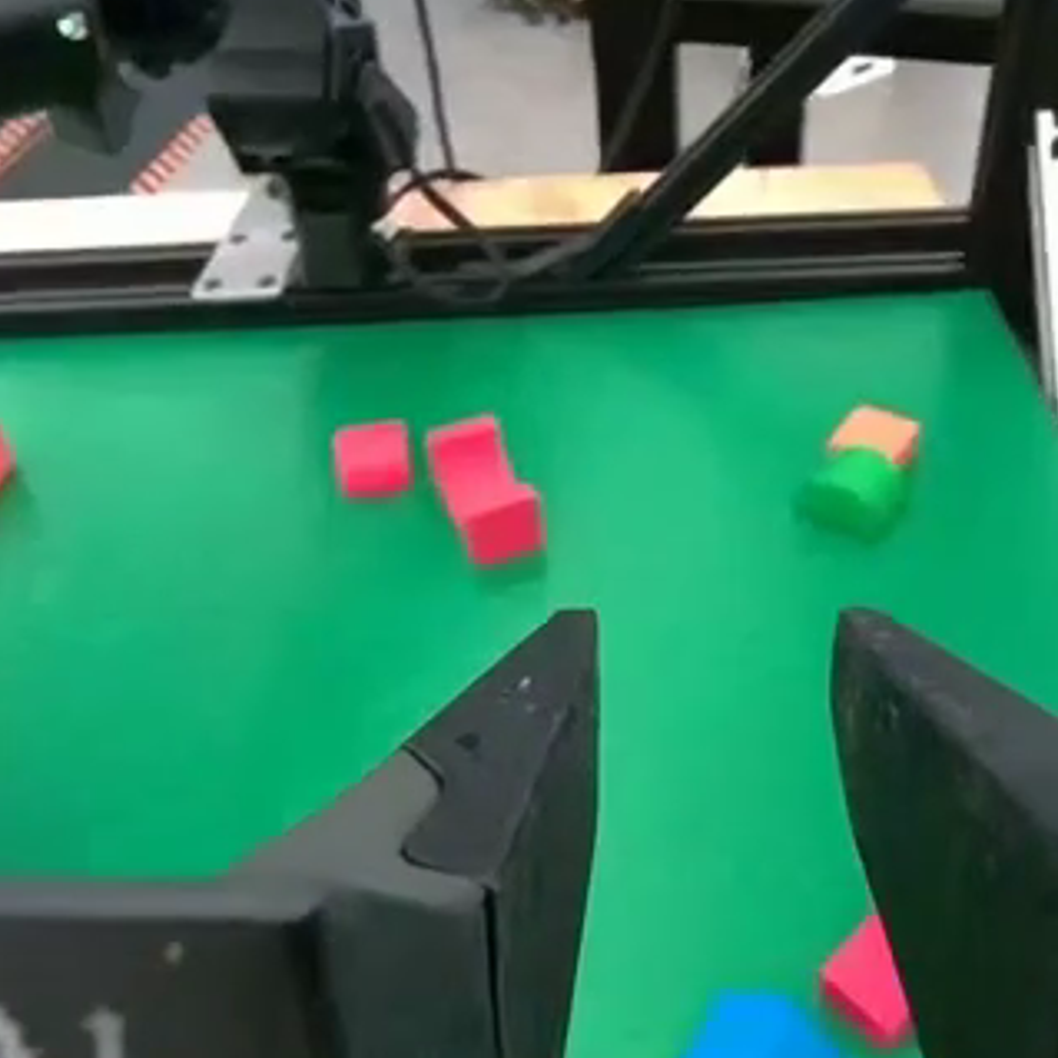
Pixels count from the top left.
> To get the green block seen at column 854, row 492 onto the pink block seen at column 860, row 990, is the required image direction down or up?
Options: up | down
down
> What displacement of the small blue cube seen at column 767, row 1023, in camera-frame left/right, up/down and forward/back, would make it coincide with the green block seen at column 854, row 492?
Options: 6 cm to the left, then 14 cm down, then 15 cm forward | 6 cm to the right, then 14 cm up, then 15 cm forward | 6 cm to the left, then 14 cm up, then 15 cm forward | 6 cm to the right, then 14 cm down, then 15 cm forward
6 cm to the right, then 14 cm up, then 15 cm forward
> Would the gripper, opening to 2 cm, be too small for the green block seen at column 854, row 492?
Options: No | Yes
Yes
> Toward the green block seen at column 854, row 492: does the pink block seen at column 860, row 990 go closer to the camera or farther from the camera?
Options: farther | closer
farther
